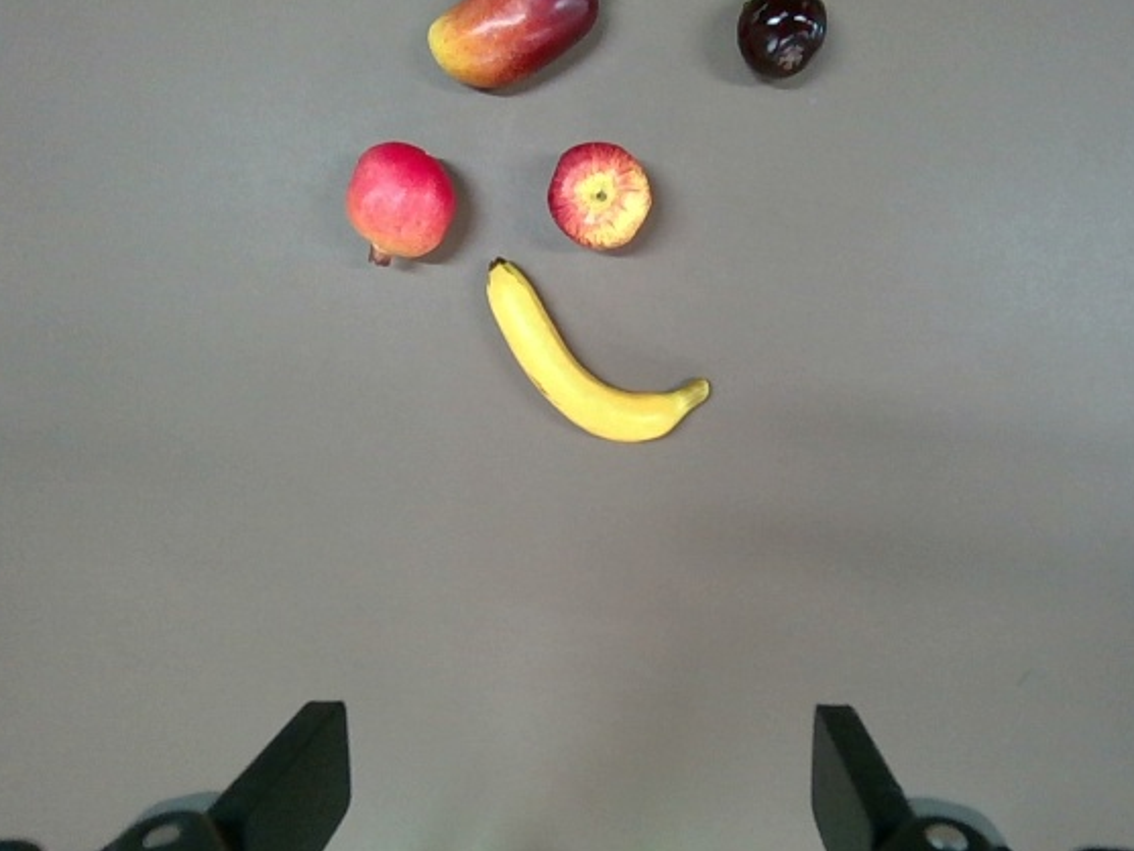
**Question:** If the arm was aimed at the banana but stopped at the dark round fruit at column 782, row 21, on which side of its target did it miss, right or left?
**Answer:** Right.

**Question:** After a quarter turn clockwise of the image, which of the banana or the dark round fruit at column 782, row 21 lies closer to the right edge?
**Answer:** The dark round fruit.

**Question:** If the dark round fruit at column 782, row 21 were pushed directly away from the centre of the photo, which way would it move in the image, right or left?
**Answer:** Right.

